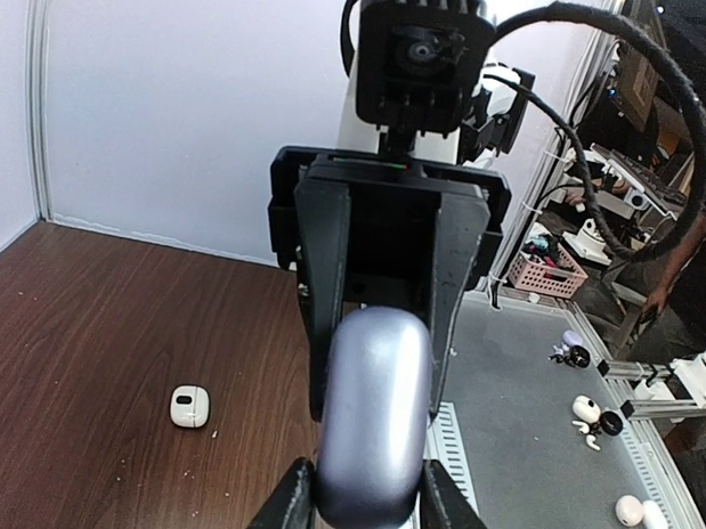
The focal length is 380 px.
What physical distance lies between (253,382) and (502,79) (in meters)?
0.474

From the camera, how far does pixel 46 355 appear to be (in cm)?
39.5

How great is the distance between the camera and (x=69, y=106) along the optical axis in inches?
22.67

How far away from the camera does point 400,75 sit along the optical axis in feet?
0.328

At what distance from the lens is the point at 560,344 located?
0.705 m

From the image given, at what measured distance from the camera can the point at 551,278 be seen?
33.33 inches

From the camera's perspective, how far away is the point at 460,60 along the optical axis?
92mm

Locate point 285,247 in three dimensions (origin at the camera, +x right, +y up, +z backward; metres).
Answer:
(-0.031, 0.008, -0.176)

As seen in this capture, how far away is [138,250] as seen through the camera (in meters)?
0.639

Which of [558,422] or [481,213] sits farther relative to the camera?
[558,422]

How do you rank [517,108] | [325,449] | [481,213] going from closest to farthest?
1. [325,449]
2. [481,213]
3. [517,108]

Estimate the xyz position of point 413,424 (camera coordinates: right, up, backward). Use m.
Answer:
(0.015, -0.039, -0.087)

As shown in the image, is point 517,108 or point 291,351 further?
point 291,351

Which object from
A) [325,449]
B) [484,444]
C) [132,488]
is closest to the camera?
[325,449]

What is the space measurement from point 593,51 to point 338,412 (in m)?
0.754

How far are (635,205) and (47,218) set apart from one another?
1280 millimetres

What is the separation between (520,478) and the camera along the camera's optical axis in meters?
0.420

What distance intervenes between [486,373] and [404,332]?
0.557 meters

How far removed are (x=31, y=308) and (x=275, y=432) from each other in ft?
1.405

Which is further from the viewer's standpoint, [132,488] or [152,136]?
[152,136]

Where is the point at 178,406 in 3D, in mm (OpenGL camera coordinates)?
(-199, -159, -386)

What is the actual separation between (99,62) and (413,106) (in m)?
0.732

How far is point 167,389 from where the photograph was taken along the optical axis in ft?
1.387
